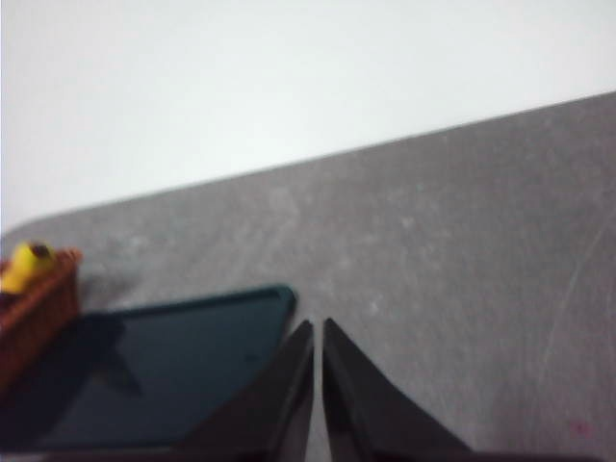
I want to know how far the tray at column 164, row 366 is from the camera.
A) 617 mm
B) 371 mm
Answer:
B) 371 mm
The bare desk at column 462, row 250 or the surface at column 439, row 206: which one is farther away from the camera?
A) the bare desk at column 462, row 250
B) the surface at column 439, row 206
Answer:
B) the surface at column 439, row 206
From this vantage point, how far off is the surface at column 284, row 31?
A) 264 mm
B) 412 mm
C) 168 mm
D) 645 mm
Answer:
D) 645 mm
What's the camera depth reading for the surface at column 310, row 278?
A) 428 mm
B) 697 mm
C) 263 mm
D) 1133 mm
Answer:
A) 428 mm
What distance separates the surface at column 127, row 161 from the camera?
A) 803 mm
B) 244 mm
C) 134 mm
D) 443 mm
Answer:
A) 803 mm
